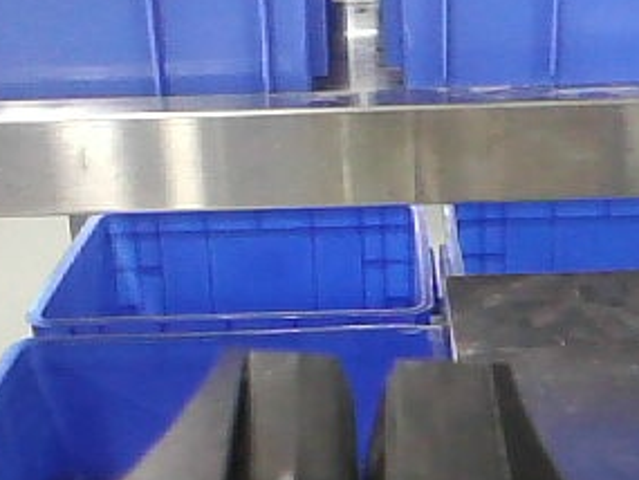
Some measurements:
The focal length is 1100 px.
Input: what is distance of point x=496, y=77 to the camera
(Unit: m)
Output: Around 0.674 m.
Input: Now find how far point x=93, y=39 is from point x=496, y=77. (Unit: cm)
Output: Somewhere around 24.7 cm.
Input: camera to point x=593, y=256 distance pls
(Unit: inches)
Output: 55.6 in or so.
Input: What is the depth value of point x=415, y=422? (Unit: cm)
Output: The camera is 10.2 cm from point x=415, y=422.
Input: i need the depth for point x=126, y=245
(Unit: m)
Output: Somewhere near 1.440 m.
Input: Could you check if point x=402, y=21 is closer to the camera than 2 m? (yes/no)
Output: yes
